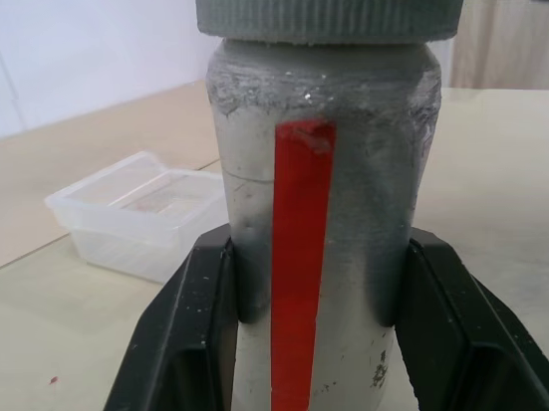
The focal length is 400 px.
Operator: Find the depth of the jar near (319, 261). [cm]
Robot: 6.9 centimeters or so.
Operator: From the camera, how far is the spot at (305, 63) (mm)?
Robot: Its depth is about 60 millimeters.
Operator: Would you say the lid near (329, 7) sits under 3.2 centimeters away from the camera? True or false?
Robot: false
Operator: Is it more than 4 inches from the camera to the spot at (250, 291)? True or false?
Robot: false
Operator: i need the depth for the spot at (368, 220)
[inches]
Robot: It's roughly 2.7 inches from the lens.
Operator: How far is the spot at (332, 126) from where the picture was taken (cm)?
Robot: I'd estimate 6.1 centimeters.
